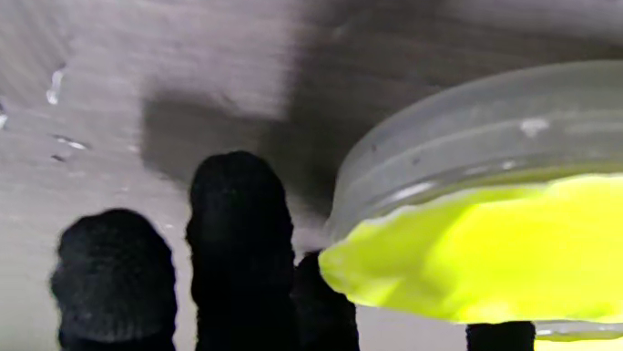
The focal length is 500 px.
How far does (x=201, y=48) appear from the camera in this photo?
76 millimetres

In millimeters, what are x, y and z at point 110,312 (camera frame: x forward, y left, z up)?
(82, 33, -23)

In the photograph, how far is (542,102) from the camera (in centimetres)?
7.1

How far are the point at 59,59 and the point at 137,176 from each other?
0.125ft

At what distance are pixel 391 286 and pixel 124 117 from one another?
64 mm

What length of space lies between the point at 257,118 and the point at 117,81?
2.4cm

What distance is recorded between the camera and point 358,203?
0.282 ft

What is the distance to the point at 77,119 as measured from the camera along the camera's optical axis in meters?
0.094

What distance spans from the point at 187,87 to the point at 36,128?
3.5 cm

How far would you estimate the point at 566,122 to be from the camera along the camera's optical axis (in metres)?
0.068

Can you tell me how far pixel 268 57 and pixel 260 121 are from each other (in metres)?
0.017

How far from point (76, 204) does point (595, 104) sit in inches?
4.62

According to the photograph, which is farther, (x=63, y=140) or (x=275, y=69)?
(x=63, y=140)

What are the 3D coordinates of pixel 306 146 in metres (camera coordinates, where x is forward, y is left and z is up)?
(0.098, 0.001, 0.006)

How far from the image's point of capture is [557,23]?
0.067m

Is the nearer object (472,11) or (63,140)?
(472,11)

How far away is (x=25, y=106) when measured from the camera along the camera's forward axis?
92 mm

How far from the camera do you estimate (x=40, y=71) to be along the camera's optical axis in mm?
82

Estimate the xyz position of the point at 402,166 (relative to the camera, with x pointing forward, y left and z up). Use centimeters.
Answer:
(7.9, -1.5, 0.1)

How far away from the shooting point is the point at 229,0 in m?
0.067
